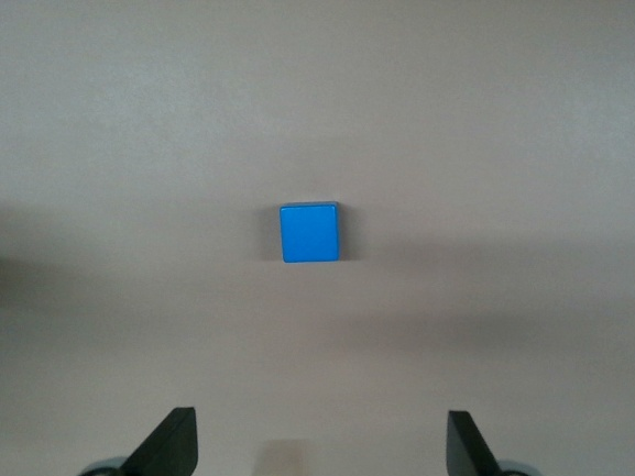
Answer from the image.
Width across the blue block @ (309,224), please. approx. 5 cm
